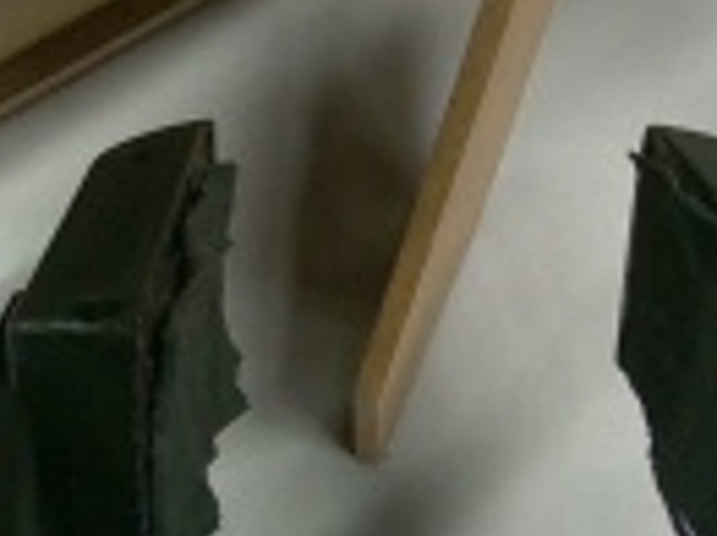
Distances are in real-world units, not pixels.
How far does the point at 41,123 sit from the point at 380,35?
0.04m

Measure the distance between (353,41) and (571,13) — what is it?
0.03 m

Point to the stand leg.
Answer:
(517, 8)

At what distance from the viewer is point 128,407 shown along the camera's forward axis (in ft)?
0.23

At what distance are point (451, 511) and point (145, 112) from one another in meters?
0.06

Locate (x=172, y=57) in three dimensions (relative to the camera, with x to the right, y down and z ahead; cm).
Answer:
(-2.4, -2.7, 15.0)

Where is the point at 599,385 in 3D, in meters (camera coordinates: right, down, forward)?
(0.027, 0.013, 0.138)

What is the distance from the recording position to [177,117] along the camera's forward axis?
14.6 centimetres

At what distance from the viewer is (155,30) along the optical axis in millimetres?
149

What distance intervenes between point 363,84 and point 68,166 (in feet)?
0.13

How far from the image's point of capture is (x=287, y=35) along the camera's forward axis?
0.15m

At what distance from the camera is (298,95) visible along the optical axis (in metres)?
0.15

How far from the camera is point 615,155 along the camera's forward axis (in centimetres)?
15.1

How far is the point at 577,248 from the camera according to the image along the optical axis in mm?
144

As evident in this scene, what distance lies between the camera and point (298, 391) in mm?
134
